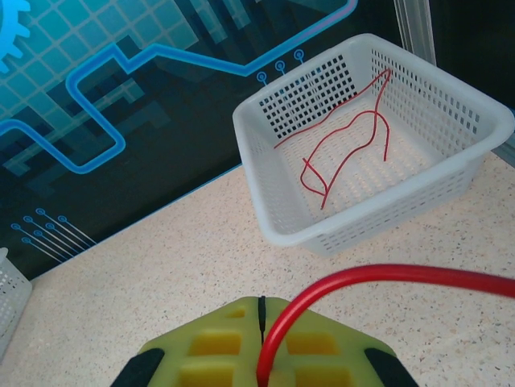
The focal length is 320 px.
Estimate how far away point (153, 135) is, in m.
0.593
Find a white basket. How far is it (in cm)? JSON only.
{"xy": [446, 124], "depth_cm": 37.3}
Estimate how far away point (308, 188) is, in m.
0.483
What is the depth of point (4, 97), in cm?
51.1
